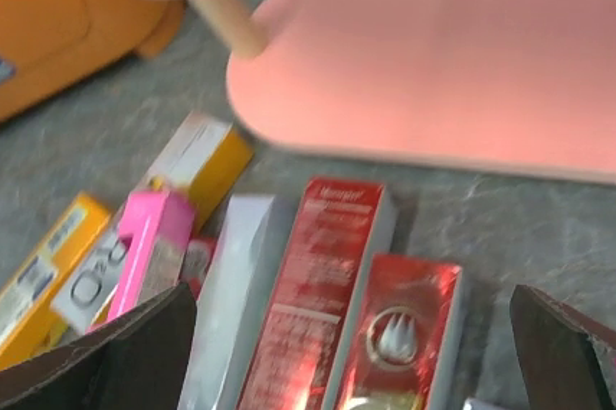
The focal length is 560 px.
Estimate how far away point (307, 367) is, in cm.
33.2
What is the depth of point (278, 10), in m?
0.476
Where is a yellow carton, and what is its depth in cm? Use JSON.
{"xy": [20, 327], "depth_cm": 42.0}
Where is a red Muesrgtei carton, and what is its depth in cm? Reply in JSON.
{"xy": [347, 216], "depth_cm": 36.5}
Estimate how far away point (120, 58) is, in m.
0.573
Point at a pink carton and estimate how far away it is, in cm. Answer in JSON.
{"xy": [157, 219], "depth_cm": 36.9}
